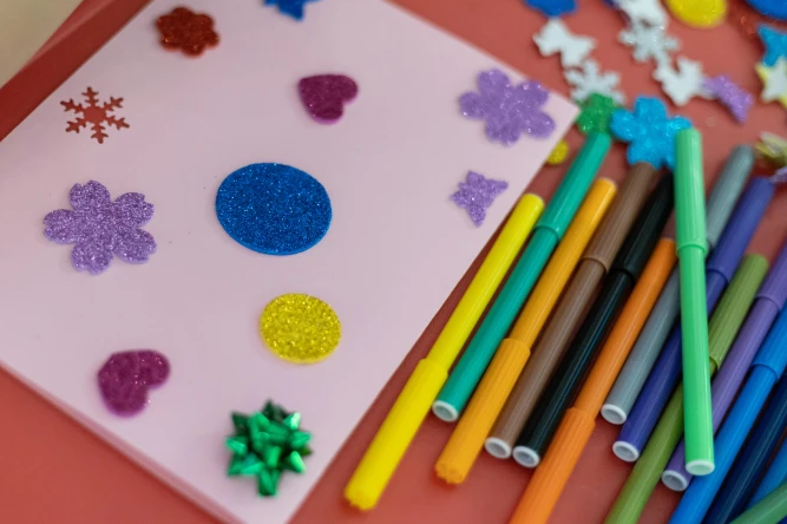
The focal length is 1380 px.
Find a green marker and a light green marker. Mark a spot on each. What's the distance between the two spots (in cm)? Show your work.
Green marker: at (694, 301), depth: about 52.8 cm
Light green marker: at (522, 279), depth: about 53.7 cm
Gap in the image plane: about 6.5 cm
Depth gap = 53.7 - 52.8 = 0.9 cm
Straight-line distance = sqrt(gap in the image plane^2 + depth gap^2) = sqrt(6.5^2 + 0.9^2) = 6.6 cm
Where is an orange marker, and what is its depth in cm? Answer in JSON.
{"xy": [522, 339], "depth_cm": 52.2}
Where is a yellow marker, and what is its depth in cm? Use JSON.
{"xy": [439, 360], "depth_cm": 51.6}
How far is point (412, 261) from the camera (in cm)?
53.8
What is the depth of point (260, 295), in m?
0.517
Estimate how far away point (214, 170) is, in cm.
54.2
